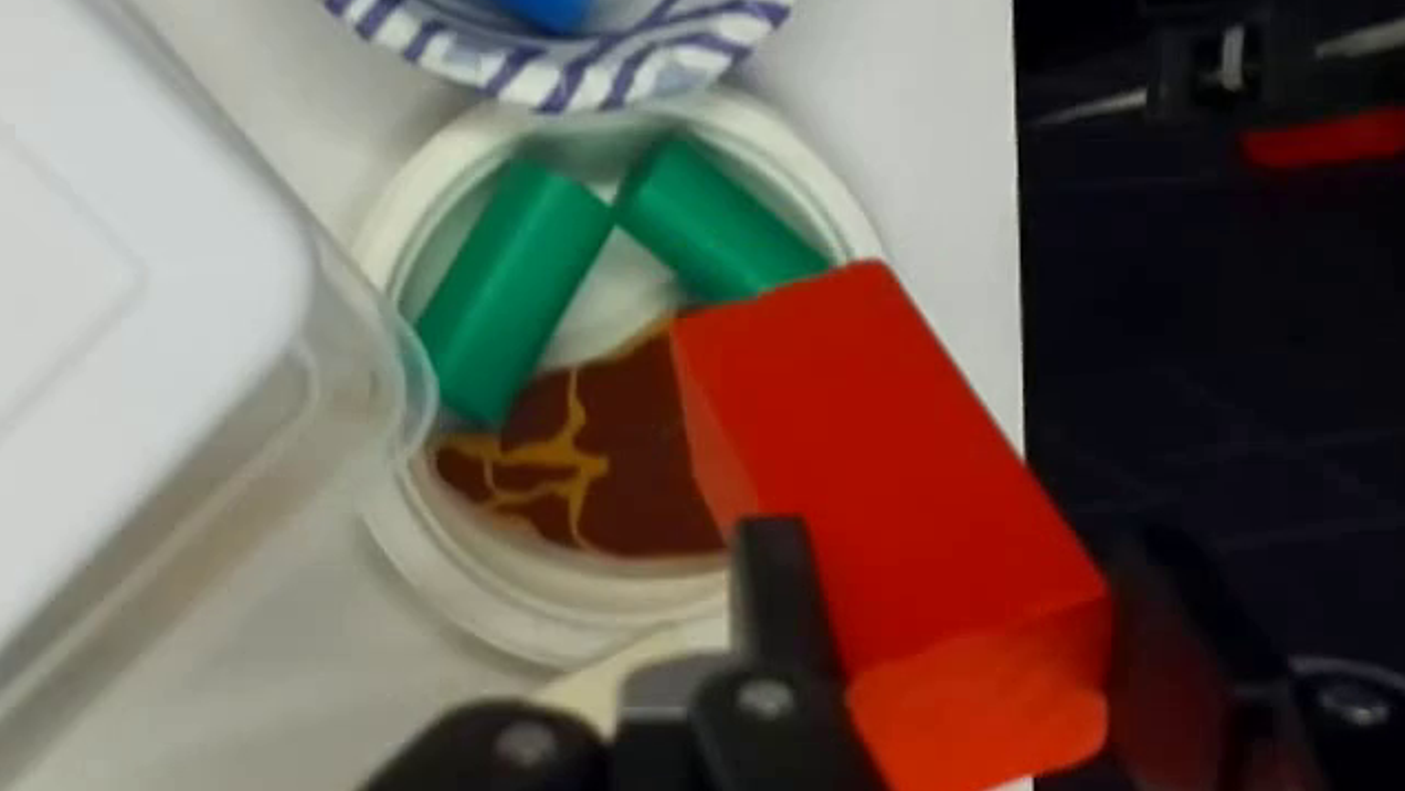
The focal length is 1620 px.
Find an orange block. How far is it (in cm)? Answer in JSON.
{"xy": [842, 427], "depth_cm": 17.9}
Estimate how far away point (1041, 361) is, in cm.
127.9
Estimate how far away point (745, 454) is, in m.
0.177
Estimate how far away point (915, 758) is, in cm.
16.2
